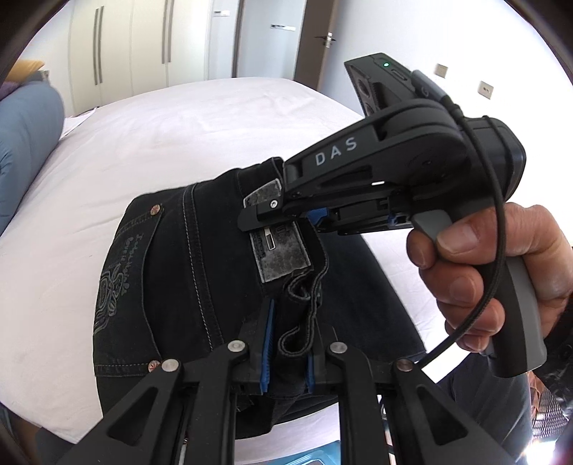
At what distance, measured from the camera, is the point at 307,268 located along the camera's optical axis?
12.5 cm

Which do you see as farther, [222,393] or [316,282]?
[316,282]

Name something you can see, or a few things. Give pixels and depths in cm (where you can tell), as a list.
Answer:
- door [315, 39]
- white bed [179, 125]: 50.5 cm

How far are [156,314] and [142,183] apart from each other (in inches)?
12.08

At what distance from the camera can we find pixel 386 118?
2.38 inches

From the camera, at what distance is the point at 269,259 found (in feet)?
0.440

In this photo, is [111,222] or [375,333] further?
[111,222]

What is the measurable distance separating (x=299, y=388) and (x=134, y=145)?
0.623 m

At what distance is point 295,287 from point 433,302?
19.2 cm

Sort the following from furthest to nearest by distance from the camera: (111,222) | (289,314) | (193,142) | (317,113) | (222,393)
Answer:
1. (317,113)
2. (193,142)
3. (111,222)
4. (289,314)
5. (222,393)

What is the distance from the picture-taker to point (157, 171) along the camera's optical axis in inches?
14.05

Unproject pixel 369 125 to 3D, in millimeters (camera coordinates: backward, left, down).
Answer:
(-64, -29, -42)

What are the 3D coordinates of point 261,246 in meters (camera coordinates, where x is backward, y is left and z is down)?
(-0.139, 0.014, 0.001)

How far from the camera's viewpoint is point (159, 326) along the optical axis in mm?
125

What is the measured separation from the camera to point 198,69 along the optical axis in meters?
1.824

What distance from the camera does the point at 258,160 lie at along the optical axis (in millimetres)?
391

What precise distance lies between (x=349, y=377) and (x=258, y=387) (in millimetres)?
31

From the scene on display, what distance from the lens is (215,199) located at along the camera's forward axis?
162 mm
